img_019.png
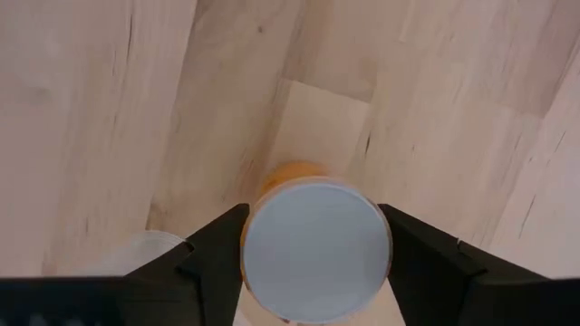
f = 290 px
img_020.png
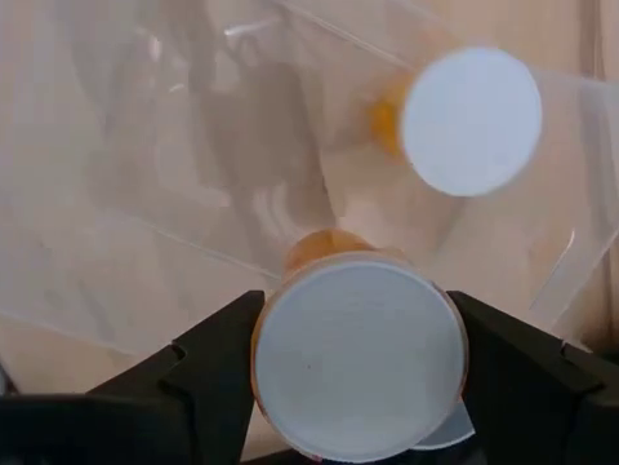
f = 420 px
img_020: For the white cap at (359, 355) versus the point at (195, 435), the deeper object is the white cap at (359, 355).
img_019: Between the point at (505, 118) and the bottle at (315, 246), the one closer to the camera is the bottle at (315, 246).
